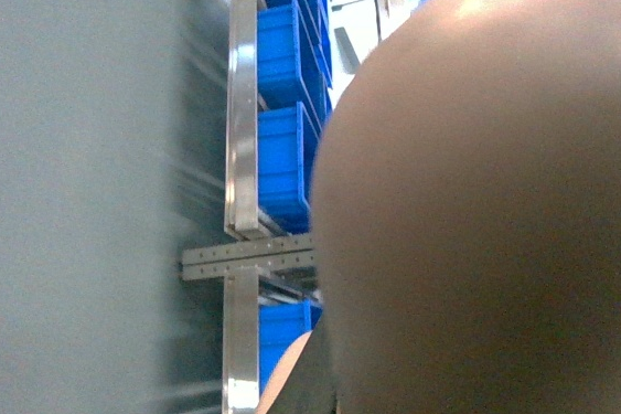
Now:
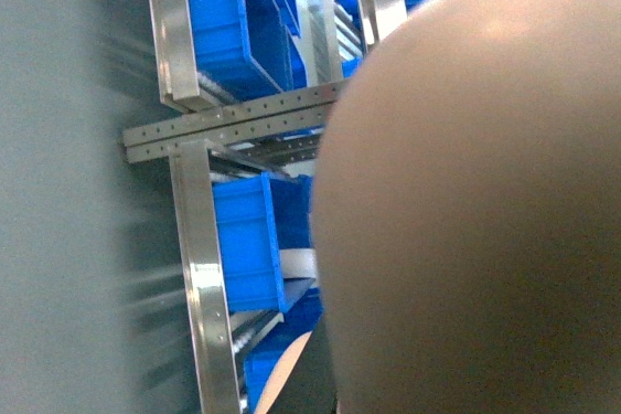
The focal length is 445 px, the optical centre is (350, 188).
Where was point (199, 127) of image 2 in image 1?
[250, 253]
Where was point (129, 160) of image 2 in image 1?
[184, 278]
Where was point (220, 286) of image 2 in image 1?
[254, 408]
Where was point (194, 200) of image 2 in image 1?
[241, 320]
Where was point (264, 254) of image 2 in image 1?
hidden
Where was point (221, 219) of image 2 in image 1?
[263, 339]
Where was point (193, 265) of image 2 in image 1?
[232, 380]
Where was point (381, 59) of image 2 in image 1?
on the gripper
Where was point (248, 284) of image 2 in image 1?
hidden
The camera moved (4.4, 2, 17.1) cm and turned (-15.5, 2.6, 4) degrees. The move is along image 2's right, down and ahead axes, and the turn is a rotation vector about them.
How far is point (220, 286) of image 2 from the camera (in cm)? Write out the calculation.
Same point in image 1: (254, 408)
Lens distortion: small
Corrected for the turn = (254, 408) rotated by (15.5, -2.6, -4) degrees = (253, 280)
Parallax in x = 253 − 220 = 33 px
Pixels from centre = 253 − 350 = -97 px
Depth = (focal length × move right − pixels from centre × move ahead) ÷ parallax = (445 × 4.4 − (-97) × 17.1) ÷ 33 = (1958 − (-1658.7)) ÷ 33 = 3616.7 ÷ 33 = 109.6 cm
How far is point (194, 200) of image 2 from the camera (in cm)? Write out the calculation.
Same point in image 1: (241, 320)
Lens distortion: small
Corrected for the turn = (241, 320) rotated by (15.5, -2.6, -4) degrees = (230, 204)
Parallax in x = 230 − 194 = 36 px
Pixels from centre = 230 − 350 = -120 px
Depth = (focal length × move right − pixels from centre × move ahead) ÷ parallax = (445 × 4.4 − (-120) × 17.1) ÷ 36 = (1958 − (-2052)) ÷ 36 = 4010 ÷ 36 = 111.4 cm
